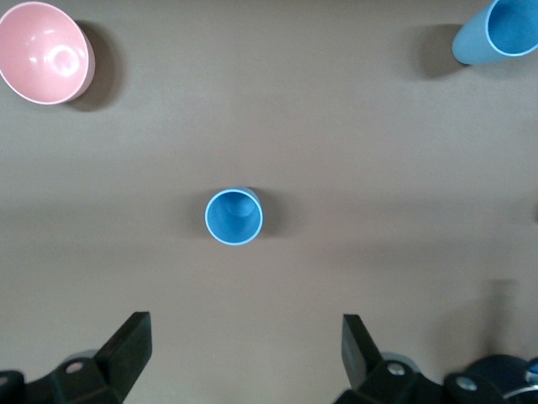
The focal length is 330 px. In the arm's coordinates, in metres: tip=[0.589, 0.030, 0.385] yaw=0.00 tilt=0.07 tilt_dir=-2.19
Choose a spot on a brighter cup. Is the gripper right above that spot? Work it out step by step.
Brighter cup: at (234, 215)
Where the gripper would land: (271, 199)
Offset right in the image ≈ -0.064 m
Offset up in the image ≈ -0.028 m
Image right, in the arm's axes = (cos(yaw), sin(yaw)) = (cos(0.00), sin(0.00)) = (1.000, 0.000)
Image up, in the arm's axes = (-sin(yaw), cos(yaw)) = (0.000, 1.000)
Move = offset right × image right + offset up × image up = -0.064 × (1.000, 0.000) + (-0.028) × (0.000, 1.000) = (-0.064, -0.028) m
New position = tip + move = (0.589, 0.030) + (-0.064, -0.028) = (0.525, 0.002) m
Length of the move = √((-0.064)² + (-0.028)²) = 0.070 m
Lined up (within 0.02 m)? 0.070 ≥ 0.02, so no
